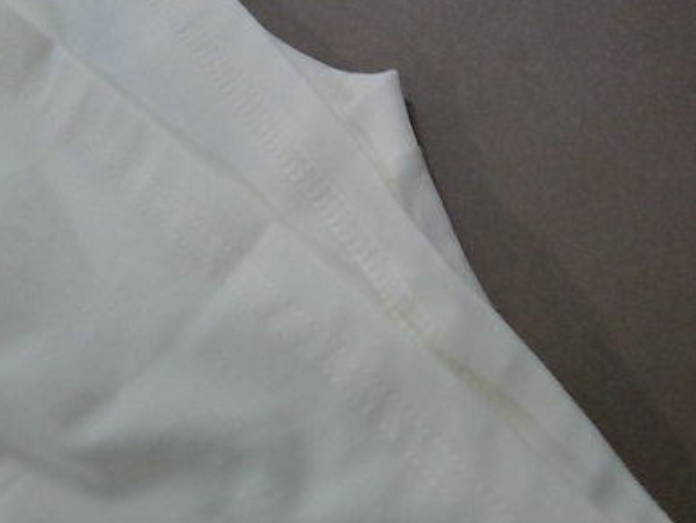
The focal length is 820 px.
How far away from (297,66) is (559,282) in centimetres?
9.1

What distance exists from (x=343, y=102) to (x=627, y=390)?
0.099 m

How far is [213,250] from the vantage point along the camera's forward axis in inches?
8.37

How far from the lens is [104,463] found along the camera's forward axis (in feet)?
0.669

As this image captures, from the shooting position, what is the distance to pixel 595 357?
176 millimetres

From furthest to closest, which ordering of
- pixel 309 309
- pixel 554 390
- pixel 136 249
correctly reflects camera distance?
1. pixel 136 249
2. pixel 309 309
3. pixel 554 390

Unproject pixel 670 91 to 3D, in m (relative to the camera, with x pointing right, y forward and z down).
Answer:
(0.074, 0.185, -0.039)

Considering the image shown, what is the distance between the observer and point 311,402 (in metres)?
0.193

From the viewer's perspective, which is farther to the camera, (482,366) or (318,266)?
(318,266)

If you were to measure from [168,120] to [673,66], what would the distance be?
5.15 inches

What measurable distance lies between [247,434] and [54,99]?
0.374ft

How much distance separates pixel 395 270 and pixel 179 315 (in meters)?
0.057

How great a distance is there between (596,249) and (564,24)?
0.058m

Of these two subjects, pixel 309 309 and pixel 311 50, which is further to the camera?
pixel 311 50

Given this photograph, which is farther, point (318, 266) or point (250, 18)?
point (250, 18)

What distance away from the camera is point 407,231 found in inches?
7.66

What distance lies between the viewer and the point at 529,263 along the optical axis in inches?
7.34

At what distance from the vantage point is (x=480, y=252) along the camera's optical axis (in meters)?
0.191

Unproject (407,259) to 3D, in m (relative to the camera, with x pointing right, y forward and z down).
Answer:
(0.014, 0.193, 0.000)

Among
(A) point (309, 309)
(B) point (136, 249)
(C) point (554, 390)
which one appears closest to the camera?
(C) point (554, 390)

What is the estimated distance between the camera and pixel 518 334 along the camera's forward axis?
0.601 ft

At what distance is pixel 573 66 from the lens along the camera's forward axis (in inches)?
7.67

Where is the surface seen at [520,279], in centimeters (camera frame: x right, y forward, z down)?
(3.9, 18.6, 0.4)
